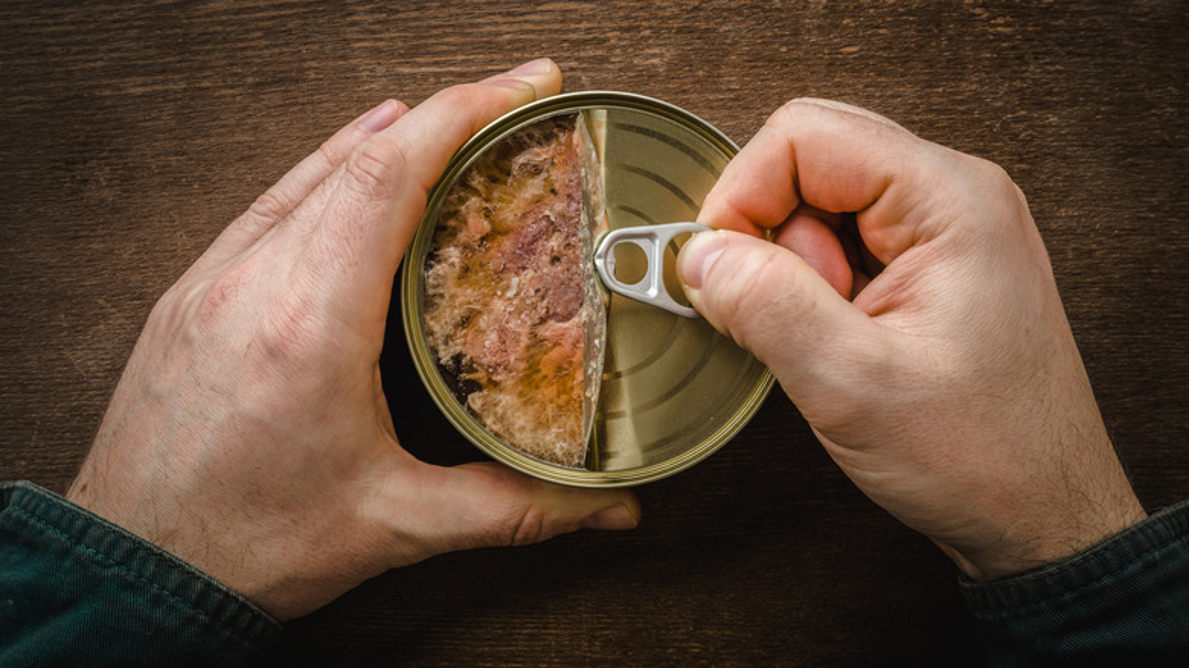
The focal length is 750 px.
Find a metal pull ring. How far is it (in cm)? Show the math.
Position in the image: (653, 263)
Endpoints: (622, 229), (683, 316)
Span in pixels = √((683 − 622)² + (316 − 229)²) = 106 px
True span ≈ 2.4 cm
Depth = focal length × true span ÷ span in pixels = 750 × 2.4 ÷ 106 = 17.0 cm
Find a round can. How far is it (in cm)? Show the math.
Position in the image: (645, 342)
Endpoints: (596, 92), (642, 482)
Span in pixels = √((642 − 596)² + (482 − 92)²) = 393 px
True span ≈ 9.2 cm
Depth = focal length × true span ÷ span in pixels = 750 × 9.2 ÷ 393 = 17.6 cm
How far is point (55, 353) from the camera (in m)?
0.218
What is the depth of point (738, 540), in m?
0.214
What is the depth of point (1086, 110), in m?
0.217
